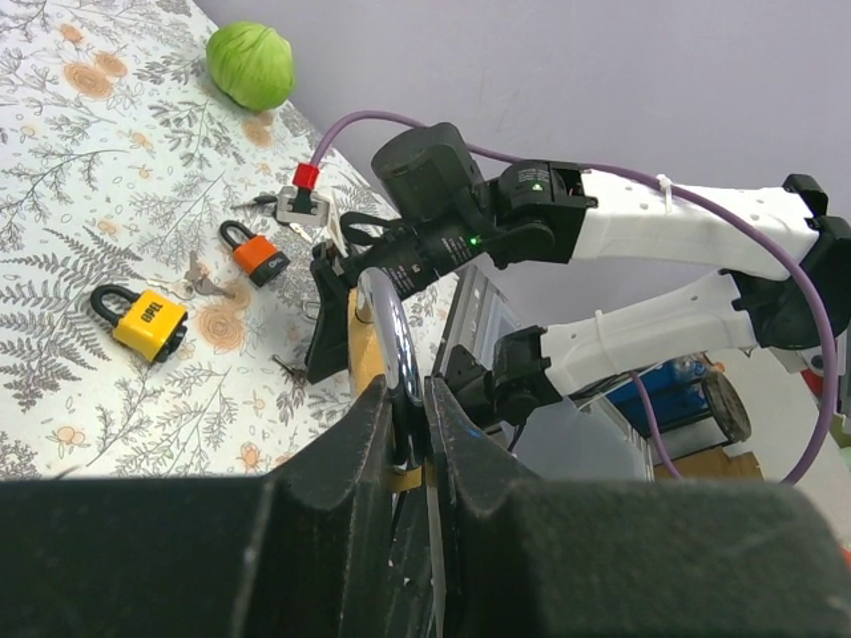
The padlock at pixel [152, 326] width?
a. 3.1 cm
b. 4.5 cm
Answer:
b.
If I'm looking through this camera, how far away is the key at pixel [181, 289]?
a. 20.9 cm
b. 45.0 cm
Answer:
b.
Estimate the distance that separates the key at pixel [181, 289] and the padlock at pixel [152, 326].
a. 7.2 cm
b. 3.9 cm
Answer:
a.
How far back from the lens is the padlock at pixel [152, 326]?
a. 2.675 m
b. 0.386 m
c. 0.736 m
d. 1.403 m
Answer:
b.
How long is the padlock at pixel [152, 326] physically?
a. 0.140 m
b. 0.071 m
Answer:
b.
